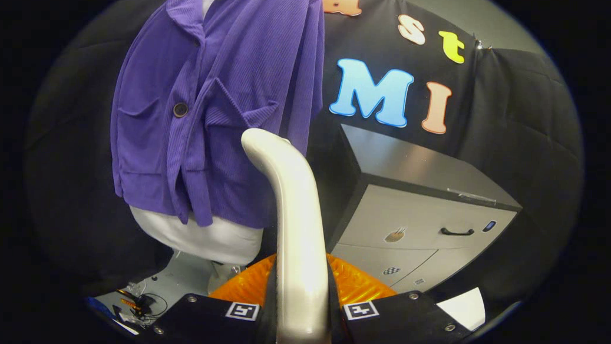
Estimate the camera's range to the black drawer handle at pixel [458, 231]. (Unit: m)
0.298 metres.
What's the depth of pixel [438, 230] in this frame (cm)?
29.7 centimetres.
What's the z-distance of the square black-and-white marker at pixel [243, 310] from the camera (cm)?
5.9 centimetres.
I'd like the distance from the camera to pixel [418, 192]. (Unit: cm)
26.1 centimetres.
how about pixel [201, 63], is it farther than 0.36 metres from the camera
No.
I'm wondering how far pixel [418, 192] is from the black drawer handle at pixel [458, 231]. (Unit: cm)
19.3 centimetres.
